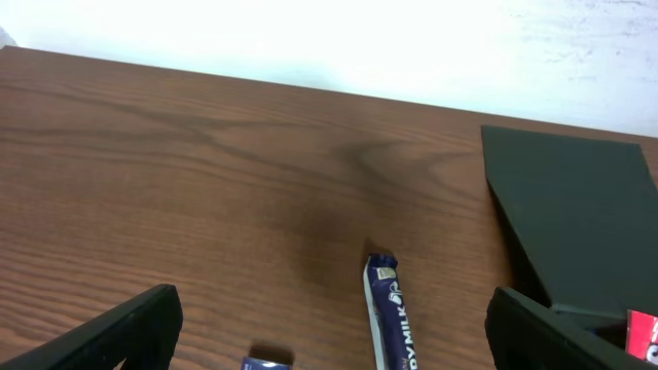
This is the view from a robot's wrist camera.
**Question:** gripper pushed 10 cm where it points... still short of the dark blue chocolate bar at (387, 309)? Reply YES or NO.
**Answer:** YES

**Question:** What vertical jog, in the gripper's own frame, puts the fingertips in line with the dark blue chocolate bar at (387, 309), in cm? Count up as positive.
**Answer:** -15.4

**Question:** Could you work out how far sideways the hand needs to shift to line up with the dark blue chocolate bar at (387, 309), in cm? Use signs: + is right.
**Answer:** 4.9

